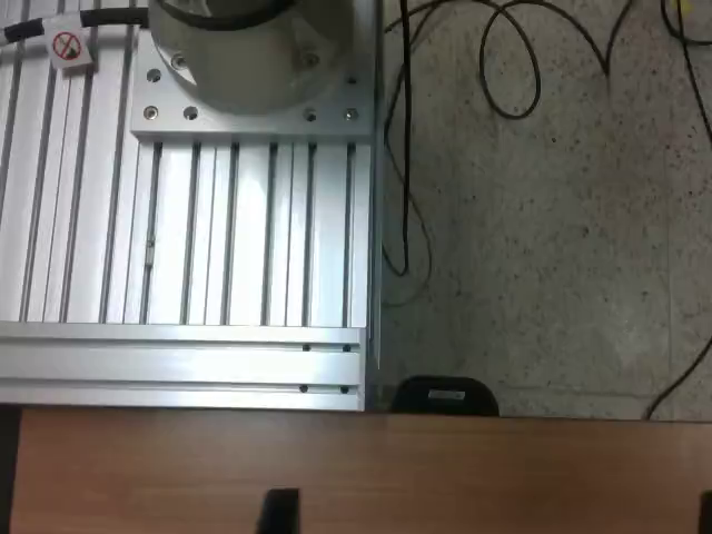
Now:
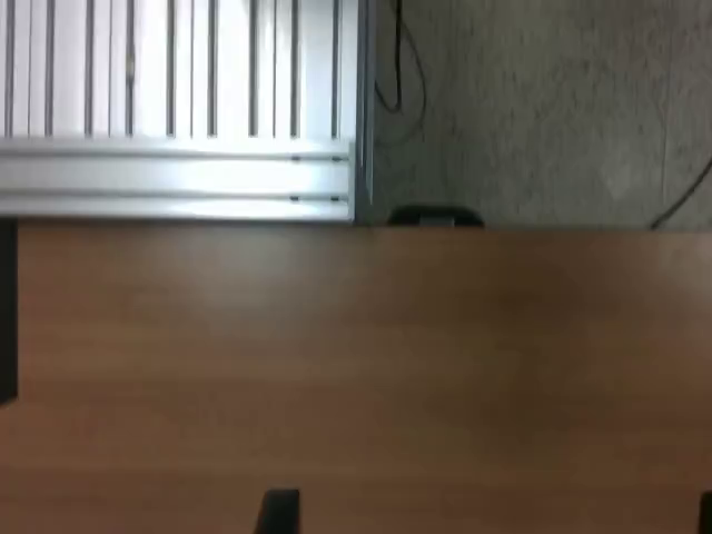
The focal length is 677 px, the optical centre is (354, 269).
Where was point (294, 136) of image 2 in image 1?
[305, 324]
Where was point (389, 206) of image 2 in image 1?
[397, 369]
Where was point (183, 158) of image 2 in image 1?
[194, 346]
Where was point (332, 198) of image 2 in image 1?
[341, 389]
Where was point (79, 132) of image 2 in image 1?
[93, 319]
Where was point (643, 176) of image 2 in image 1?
[651, 340]
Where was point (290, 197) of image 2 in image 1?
[300, 387]
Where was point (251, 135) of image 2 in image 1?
[263, 323]
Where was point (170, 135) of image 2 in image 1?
[183, 322]
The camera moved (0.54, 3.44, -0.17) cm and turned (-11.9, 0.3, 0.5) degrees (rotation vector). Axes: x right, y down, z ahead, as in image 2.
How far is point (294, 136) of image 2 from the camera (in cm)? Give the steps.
Same point in image 1: (305, 324)
Lens distortion: small
Without the rotation = (305, 324) rotated by (11.9, -0.3, -0.5) degrees = (301, 183)
Disparity in y = 183 − 136 = 47 px
Pixels from centre = 183 − 269 = -86 px
Depth = (focal length × move down − pixels from centre × move ahead) / disparity = (677 × 3.44 − (-86) × (-0.17)) / 47 = (2328.88 − 14.62) / 47 = 2314.26 / 47 = 49.2 cm
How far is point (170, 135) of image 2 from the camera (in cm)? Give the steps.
Same point in image 1: (183, 322)
Lens distortion: small
Without the rotation = (183, 322) rotated by (11.9, -0.3, -0.5) degrees = (178, 182)
Disparity in y = 182 − 135 = 47 px
Pixels from centre = 182 − 269 = -87 px
Depth = (focal length × move down − pixels from centre × move ahead) / disparity = (677 × 3.44 − (-87) × (-0.17)) / 47 = (2328.88 − 14.79) / 47 = 2314.09 / 47 = 49.2 cm
